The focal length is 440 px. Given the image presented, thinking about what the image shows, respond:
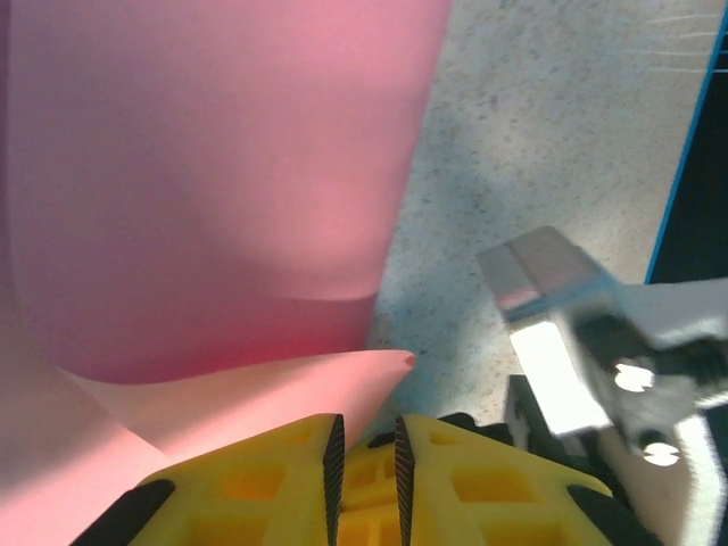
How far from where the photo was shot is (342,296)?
0.13m

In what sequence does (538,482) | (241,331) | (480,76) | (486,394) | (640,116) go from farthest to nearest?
(640,116) → (486,394) → (480,76) → (241,331) → (538,482)

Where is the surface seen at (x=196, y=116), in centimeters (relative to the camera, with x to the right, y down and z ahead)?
(-3.3, -3.0, 8.6)

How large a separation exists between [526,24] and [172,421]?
17.6 centimetres

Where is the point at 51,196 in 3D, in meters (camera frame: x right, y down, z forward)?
(-0.052, -0.013, 0.072)

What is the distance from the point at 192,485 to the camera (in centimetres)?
6.1

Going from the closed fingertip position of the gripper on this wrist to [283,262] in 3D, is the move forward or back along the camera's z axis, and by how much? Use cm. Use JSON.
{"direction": "forward", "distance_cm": 1.9}

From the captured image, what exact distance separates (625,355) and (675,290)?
0.02 meters

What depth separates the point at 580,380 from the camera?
0.09m

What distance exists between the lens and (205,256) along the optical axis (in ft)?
0.31

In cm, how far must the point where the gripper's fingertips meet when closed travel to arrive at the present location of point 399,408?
8.5

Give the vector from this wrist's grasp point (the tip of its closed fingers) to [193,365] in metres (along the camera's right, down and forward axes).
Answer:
(-0.041, -0.013, 0.009)

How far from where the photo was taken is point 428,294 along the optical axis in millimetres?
166

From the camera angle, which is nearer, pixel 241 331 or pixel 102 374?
pixel 102 374

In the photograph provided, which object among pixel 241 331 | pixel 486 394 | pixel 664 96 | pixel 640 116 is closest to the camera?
pixel 241 331

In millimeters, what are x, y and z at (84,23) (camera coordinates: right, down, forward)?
(-44, -39, 69)

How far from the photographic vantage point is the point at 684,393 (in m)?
0.09

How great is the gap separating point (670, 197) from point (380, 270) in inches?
18.59

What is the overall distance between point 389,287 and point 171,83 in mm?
89

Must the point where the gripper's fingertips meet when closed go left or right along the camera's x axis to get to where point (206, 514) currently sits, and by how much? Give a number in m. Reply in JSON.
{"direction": "left", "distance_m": 0.021}

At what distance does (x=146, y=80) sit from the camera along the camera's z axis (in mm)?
78

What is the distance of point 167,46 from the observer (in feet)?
0.26

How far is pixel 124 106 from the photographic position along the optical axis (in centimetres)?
7.6

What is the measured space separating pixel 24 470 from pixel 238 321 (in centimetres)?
4.8

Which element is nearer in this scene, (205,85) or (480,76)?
(205,85)
